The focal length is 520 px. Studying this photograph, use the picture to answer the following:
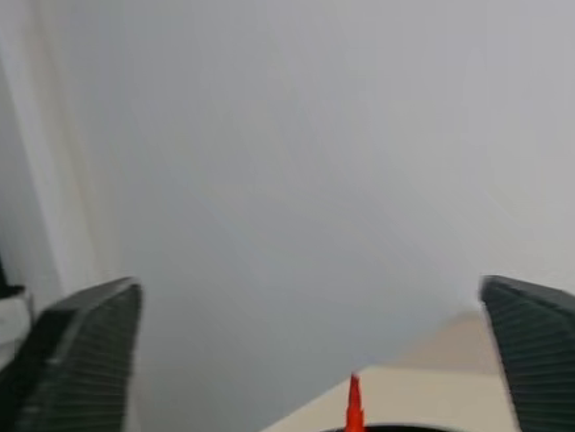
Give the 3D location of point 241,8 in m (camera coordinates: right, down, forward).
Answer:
(-0.074, -0.330, 0.843)

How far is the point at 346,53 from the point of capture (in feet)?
2.47

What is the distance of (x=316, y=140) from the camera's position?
80.2 cm

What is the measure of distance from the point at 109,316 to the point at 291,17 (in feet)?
2.55

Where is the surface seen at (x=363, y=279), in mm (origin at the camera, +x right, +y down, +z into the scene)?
(116, 98, 794)

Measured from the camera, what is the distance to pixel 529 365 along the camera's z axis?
8.4cm

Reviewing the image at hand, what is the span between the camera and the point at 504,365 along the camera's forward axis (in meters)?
0.10

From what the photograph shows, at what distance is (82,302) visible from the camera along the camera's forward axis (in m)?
0.08

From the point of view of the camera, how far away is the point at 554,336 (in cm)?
7.6

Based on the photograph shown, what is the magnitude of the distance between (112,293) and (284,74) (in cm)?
76.7

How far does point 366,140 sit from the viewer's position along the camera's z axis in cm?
75.5

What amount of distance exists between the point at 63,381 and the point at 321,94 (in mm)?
754

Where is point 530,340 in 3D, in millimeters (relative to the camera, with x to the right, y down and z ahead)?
(39, 20, 83)

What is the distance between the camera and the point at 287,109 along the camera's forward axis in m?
0.82

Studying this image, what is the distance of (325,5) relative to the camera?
761 mm
